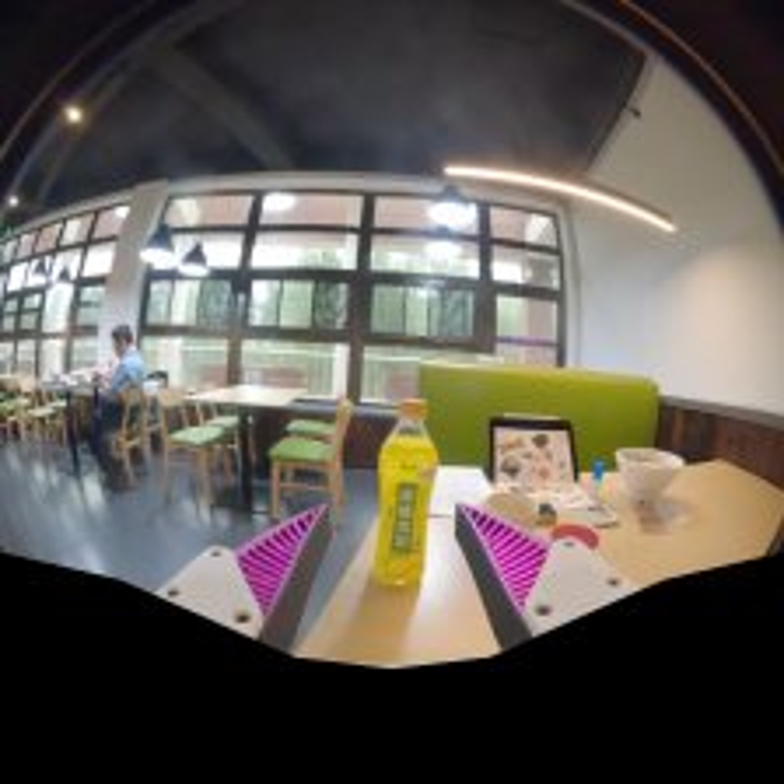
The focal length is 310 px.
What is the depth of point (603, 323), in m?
2.201
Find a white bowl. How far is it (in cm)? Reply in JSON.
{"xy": [645, 470], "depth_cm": 44.7}
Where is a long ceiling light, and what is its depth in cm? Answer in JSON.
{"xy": [607, 197], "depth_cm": 86.0}
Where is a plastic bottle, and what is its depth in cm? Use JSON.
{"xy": [407, 460], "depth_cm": 29.5}
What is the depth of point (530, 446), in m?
0.734
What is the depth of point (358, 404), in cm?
318.2
